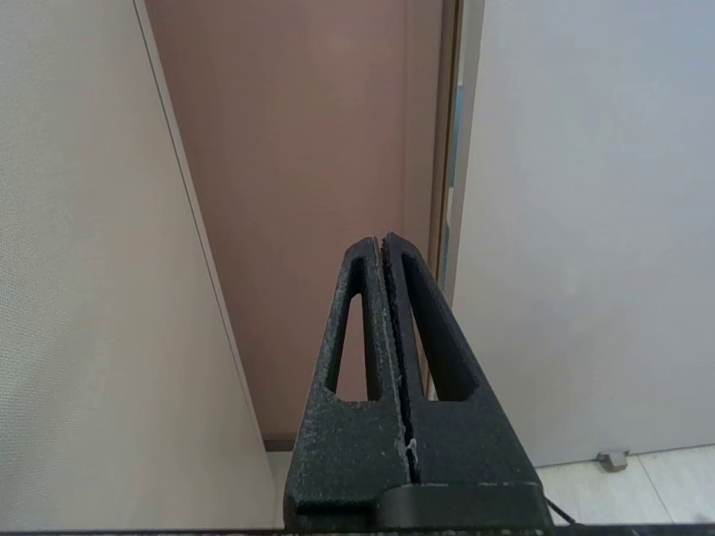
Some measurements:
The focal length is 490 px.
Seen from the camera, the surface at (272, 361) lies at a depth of 81.8 centimetres.
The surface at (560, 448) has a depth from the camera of 84.0 centimetres.
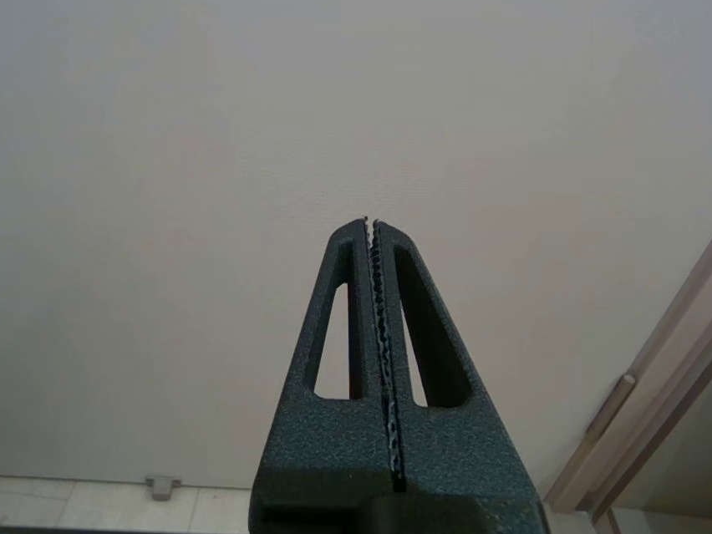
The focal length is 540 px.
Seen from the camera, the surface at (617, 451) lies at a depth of 73.5 centimetres.
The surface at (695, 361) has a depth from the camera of 62.2 centimetres.
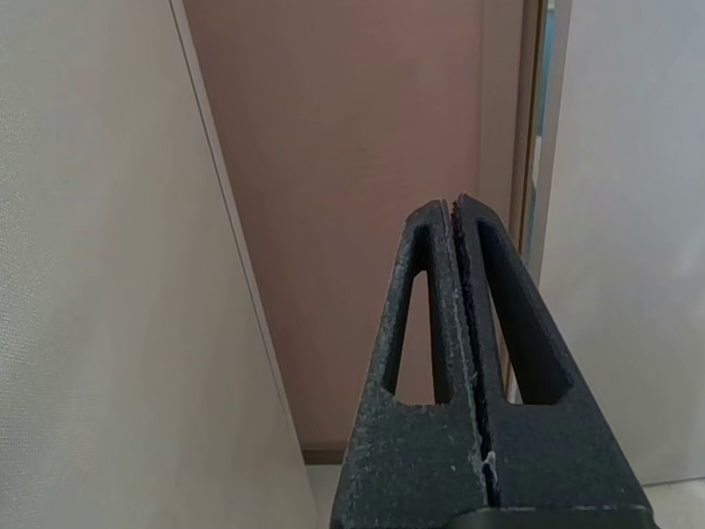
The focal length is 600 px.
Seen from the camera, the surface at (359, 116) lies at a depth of 61.3 centimetres.
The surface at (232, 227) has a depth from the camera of 55.4 centimetres.
